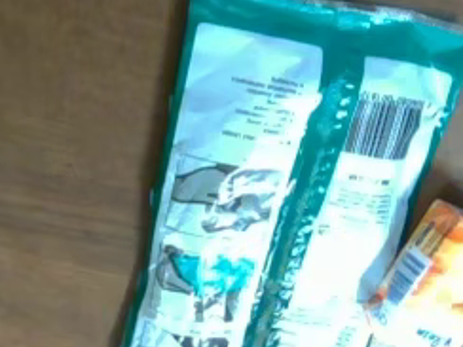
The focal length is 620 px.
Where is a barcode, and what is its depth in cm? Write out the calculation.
Pixel: (384, 126)
Edges: (377, 157), (392, 94)
Size in pixels = sqrt((392 - 377)**2 + (157 - 94)**2) = 65 px
Actual size ~ 3.1 cm
Distance from the camera = focal length * actual size / size in pixels = 620 * 3.1 / 65 = 29.6 cm
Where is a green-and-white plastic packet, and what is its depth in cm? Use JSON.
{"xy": [317, 82], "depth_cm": 28.1}
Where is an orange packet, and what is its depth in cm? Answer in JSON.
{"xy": [456, 266], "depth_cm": 29.6}
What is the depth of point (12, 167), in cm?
30.4
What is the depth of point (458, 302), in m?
0.30
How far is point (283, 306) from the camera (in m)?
0.32
